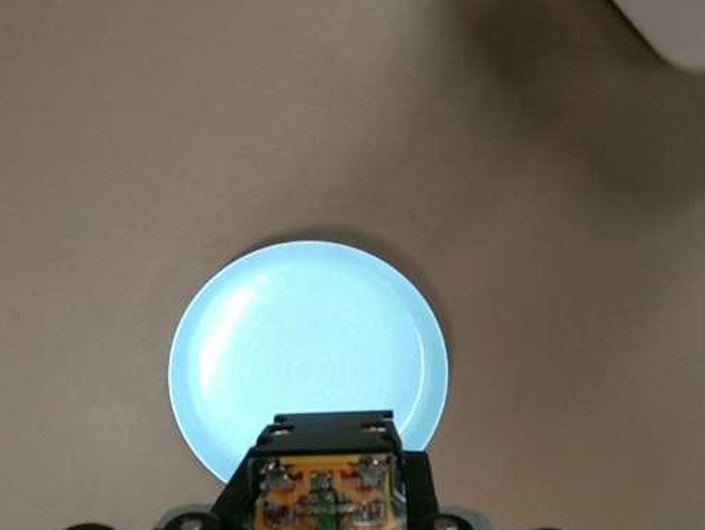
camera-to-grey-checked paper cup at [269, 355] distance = not found
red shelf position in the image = not in this picture
the spot at [94, 431] camera distance = 38 cm
plate in view = yep
